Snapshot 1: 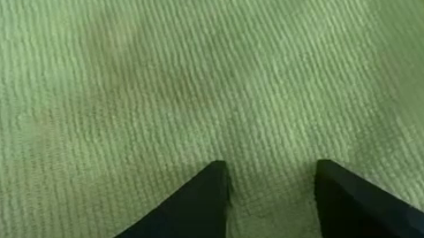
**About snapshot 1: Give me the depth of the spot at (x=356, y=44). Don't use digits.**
twelve centimetres

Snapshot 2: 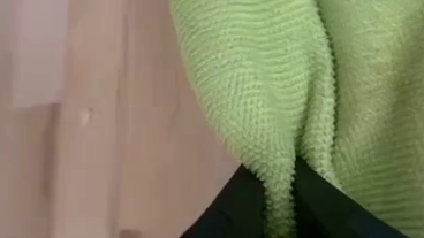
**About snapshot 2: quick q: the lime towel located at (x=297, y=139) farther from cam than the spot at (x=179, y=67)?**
no

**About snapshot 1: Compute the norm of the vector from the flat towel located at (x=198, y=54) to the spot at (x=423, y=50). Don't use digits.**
seven centimetres

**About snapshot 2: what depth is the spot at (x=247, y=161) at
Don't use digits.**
ten centimetres

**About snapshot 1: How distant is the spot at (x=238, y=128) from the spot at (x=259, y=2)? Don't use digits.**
four centimetres

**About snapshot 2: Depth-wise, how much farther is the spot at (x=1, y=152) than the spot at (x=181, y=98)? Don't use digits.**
six centimetres

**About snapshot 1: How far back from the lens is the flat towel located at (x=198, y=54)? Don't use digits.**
twelve centimetres

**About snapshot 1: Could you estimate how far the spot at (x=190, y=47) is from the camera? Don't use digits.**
twelve centimetres

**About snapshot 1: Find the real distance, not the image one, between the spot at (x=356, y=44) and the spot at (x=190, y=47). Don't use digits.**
five centimetres

